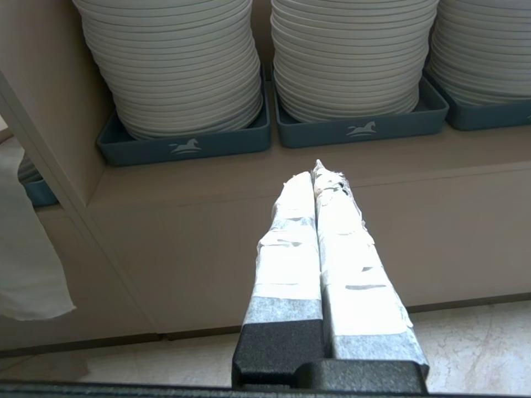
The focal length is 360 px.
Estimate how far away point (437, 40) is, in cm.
53.5
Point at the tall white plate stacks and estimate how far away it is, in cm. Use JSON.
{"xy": [354, 50], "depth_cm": 45.0}
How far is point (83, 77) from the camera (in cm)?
49.5
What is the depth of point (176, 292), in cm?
60.8
